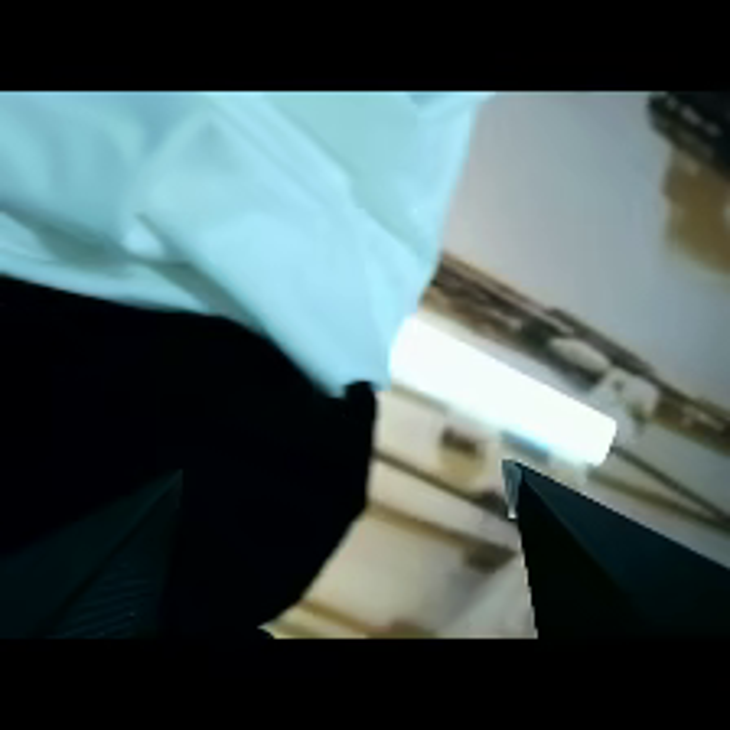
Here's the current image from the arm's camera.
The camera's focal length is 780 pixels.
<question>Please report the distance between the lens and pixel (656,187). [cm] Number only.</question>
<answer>39.5</answer>
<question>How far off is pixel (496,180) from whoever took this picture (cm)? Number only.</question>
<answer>36.9</answer>
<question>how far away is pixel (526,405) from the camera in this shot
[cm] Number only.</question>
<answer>37.3</answer>
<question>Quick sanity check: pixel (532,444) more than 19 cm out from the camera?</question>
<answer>Yes.</answer>
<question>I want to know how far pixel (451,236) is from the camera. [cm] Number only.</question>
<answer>36.2</answer>
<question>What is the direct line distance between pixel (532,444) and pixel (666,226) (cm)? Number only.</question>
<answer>13.4</answer>
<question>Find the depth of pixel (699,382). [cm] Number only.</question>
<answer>40.6</answer>
